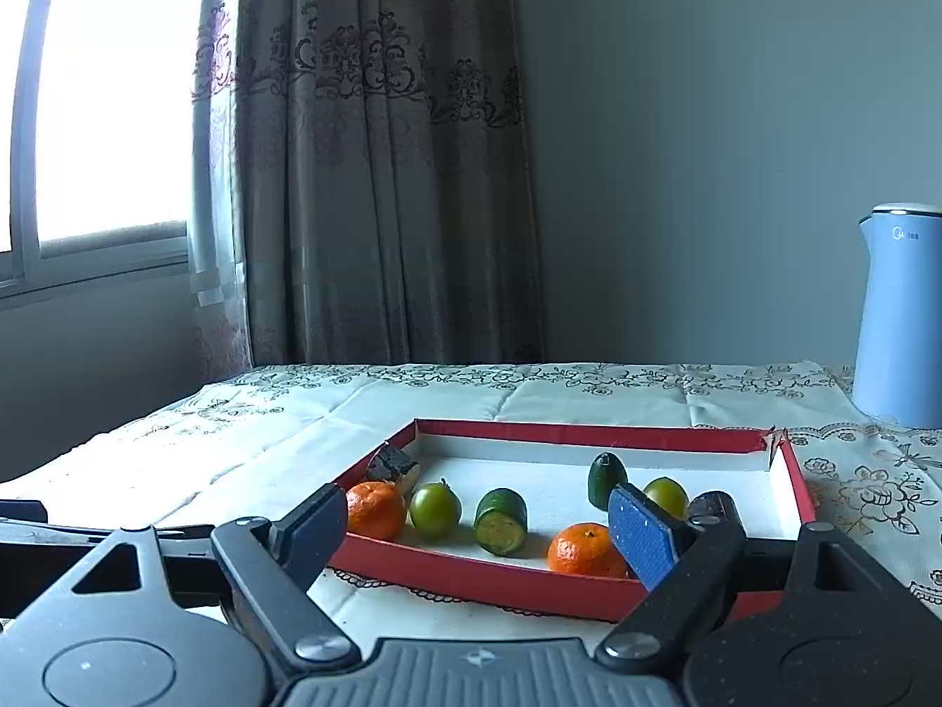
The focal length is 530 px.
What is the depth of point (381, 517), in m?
0.329
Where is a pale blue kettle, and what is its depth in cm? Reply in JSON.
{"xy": [919, 359], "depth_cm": 39.9}
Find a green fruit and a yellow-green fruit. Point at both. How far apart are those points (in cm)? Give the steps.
Green fruit: pixel (501, 512), depth ≈ 31.0 cm
Yellow-green fruit: pixel (673, 489), depth ≈ 31.5 cm
Offset across the image ≈ 11.1 cm
Depth offset = 31.5 - 31.0 = 0.5 cm
Distance = √(offset across the image² + depth offset²) = √(11.1² + 0.5²) = 11.1 cm
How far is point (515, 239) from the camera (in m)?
1.432
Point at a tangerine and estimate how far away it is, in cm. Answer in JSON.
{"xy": [376, 508], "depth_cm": 32.9}
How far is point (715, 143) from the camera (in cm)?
108.2
